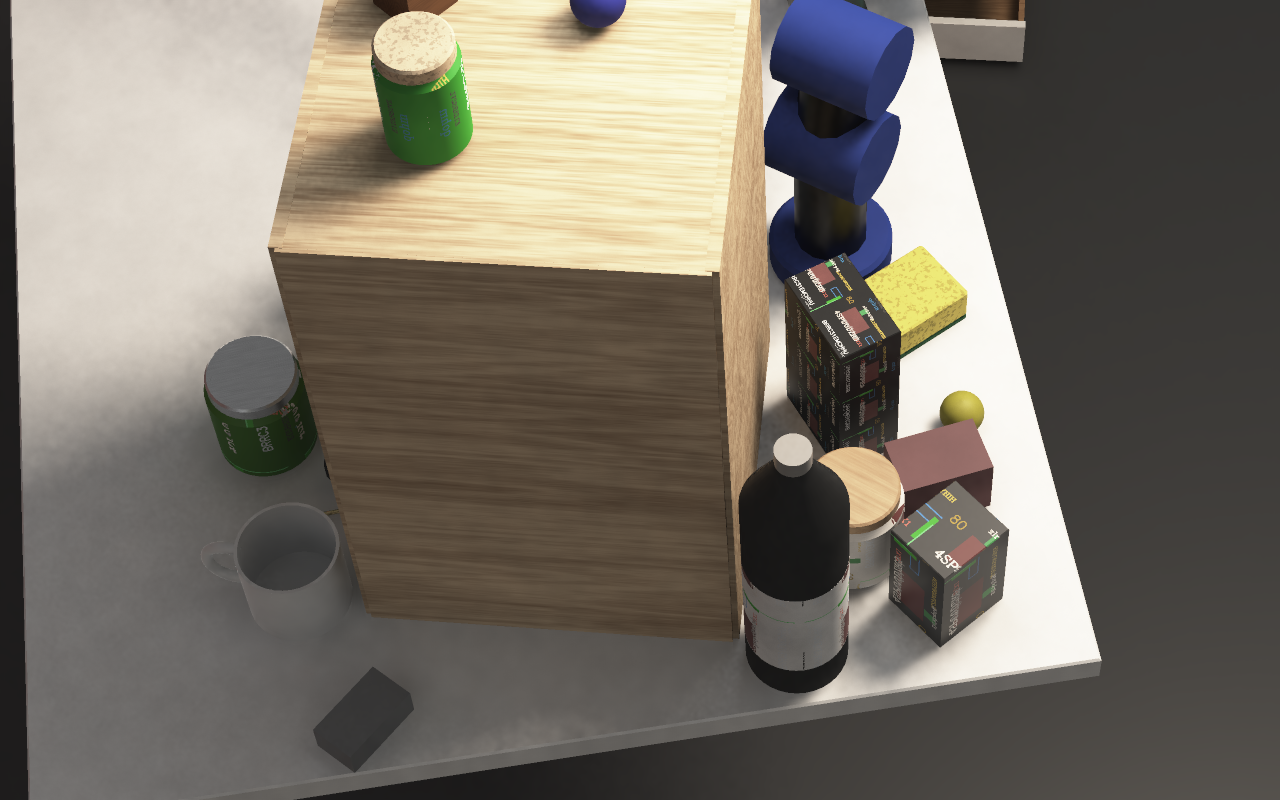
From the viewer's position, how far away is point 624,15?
7.057ft

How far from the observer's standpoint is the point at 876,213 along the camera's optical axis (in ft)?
8.700

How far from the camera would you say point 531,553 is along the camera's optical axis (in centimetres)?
235.8

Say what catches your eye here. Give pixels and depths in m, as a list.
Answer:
- ball (961, 408): 2.521 m
- box (841, 357): 2.389 m

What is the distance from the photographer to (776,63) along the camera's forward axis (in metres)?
2.450

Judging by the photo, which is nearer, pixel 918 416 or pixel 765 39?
pixel 918 416

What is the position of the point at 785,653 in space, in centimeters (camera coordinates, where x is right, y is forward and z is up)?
(12.1, 235.8, -21.0)

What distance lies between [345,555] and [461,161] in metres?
0.551

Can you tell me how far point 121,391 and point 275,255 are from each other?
0.628 metres

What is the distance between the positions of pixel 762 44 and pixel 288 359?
620 mm

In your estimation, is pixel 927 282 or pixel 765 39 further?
pixel 765 39

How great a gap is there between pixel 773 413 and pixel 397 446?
45.6cm

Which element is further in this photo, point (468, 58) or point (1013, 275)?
point (1013, 275)

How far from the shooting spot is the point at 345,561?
246.1 centimetres

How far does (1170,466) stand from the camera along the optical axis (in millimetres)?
3624

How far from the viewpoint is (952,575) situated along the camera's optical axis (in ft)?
7.680

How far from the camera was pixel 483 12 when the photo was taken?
7.089 feet

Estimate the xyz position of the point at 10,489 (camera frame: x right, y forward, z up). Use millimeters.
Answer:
(-819, 3703, -116)
